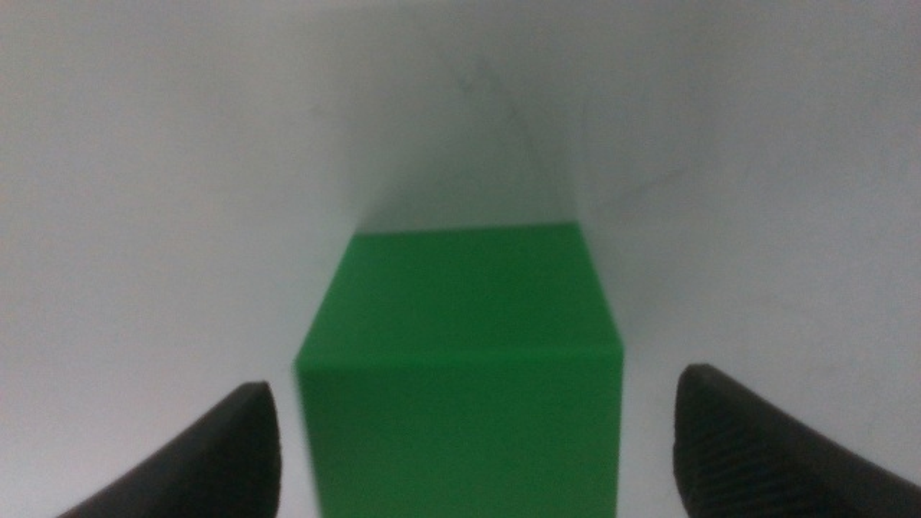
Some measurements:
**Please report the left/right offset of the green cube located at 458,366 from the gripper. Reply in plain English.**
0.005 meters left or so.

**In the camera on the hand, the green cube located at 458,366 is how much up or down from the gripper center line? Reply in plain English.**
It's 0.020 meters up.

